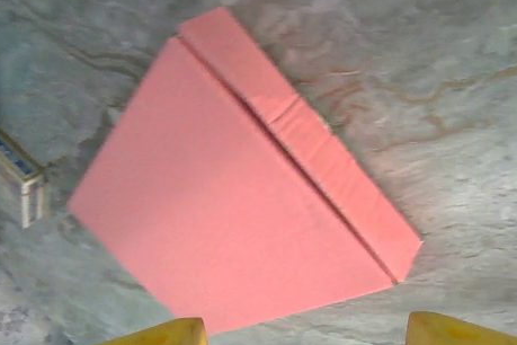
Measuring sideways from the small carton at pixel (14, 180), which edge of the frame, right or left, could a ruler reach only in the longest distance?
right
Does the small carton at pixel (14, 180) come after or before the image centre in a left-to-right scan?
before
